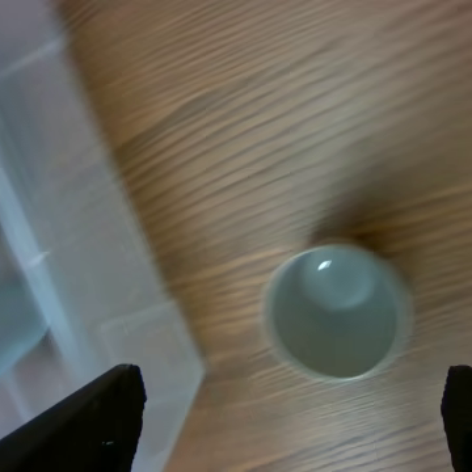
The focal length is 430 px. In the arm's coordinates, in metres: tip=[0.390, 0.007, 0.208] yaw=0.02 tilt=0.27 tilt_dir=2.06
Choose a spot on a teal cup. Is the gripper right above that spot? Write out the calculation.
Teal cup: pixel (337, 303)
Where the gripper would land: (325, 228)
Offset right in the image: about 0.010 m
Offset up in the image: about -0.051 m
Image right, in the arm's axes = (cos(yaw), sin(yaw)) = (cos(0.02), sin(0.02)) = (1.000, 0.020)
Image up, in the arm's axes = (-sin(yaw), cos(yaw)) = (-0.020, 1.000)
Move = offset right * image right + offset up * image up = 0.010 * (1.000, 0.020) + (-0.051) * (-0.020, 1.000) = (0.011, -0.051) m
Goal = tip + move = (0.390, 0.007) + (0.011, -0.051) = (0.401, -0.044) m
Distance to move = sqrt(0.011^2 + (-0.051)^2) = 0.052 m
Lined up (within 0.02 m)? 0.052 >= 0.02, so no
